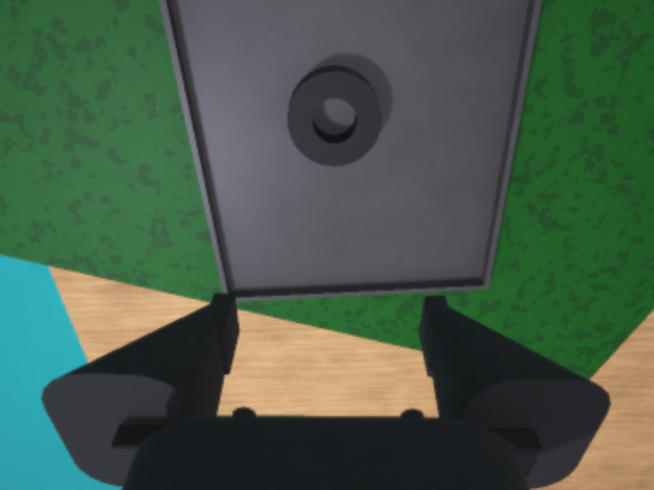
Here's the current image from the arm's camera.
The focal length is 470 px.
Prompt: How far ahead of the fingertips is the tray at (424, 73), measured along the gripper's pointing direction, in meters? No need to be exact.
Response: 0.25 meters

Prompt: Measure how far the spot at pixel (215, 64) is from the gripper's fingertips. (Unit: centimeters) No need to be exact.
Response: 26 centimeters

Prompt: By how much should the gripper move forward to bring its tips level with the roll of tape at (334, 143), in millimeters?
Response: 225 millimeters

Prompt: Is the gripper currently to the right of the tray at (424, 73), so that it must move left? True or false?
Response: false

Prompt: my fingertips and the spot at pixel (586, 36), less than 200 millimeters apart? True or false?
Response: false

